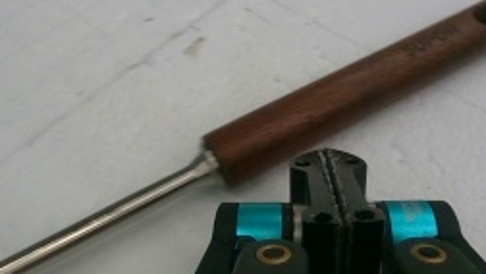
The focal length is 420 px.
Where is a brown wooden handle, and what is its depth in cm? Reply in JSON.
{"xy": [270, 134], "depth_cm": 12.1}
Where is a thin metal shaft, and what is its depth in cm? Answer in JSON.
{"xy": [41, 251], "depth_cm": 11.2}
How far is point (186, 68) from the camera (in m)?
0.148
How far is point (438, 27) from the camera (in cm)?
13.9
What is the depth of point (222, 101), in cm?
14.0
